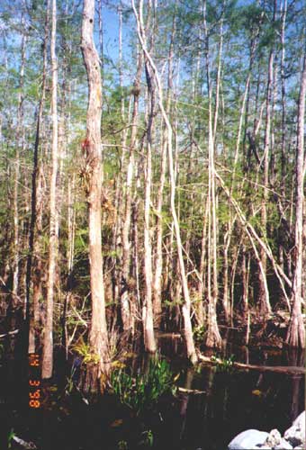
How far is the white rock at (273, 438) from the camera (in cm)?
409.8
